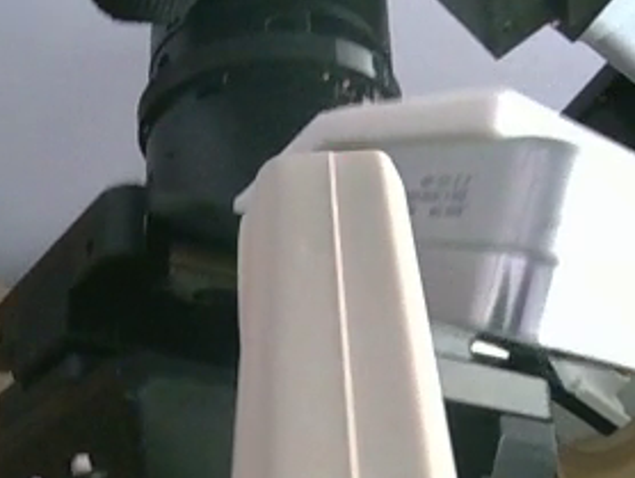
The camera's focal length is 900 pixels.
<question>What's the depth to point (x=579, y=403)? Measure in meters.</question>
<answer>Approximately 1.420 meters.</answer>
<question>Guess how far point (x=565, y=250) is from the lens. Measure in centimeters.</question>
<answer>Approximately 10.8 centimeters.</answer>
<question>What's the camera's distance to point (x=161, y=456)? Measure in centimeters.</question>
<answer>Approximately 13.5 centimeters.</answer>
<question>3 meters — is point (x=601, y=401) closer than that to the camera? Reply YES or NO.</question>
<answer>YES.</answer>
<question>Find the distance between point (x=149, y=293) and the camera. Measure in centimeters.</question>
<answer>Approximately 15.7 centimeters.</answer>
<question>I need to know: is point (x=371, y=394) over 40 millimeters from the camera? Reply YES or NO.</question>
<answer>YES.</answer>
